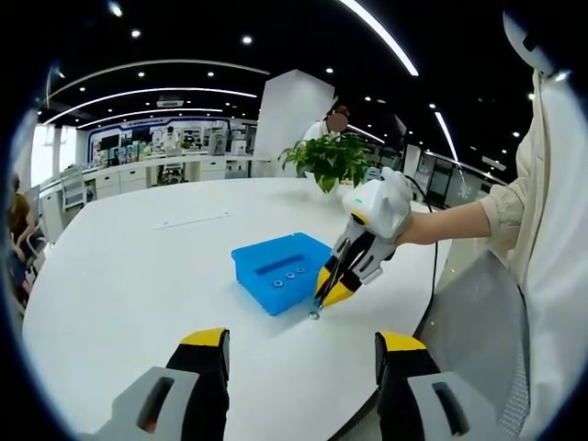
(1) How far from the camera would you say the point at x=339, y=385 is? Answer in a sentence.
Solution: In this image, the depth of the point at x=339, y=385 is roughly 6.8 inches.
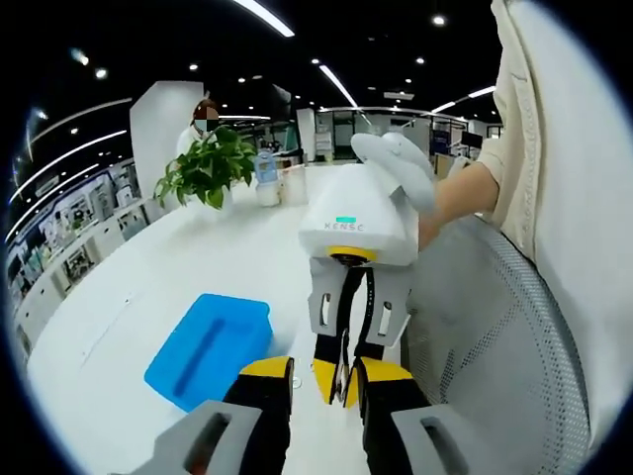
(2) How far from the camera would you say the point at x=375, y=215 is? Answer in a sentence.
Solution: In this image, the depth of the point at x=375, y=215 is roughly 3.8 inches.
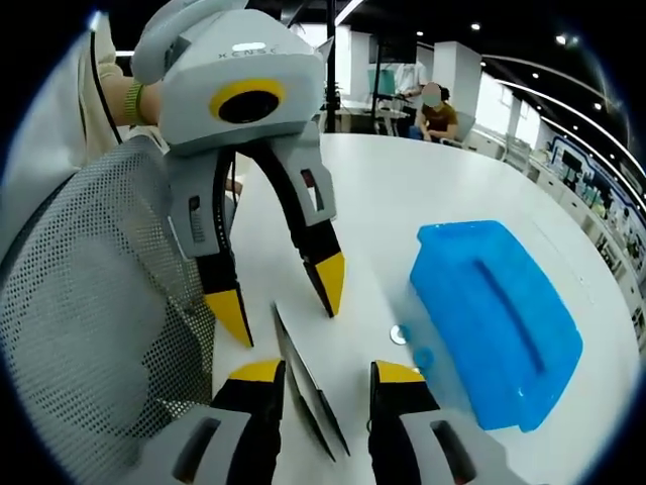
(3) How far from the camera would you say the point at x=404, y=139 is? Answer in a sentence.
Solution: In this image, the depth of the point at x=404, y=139 is roughly 23.6 inches.
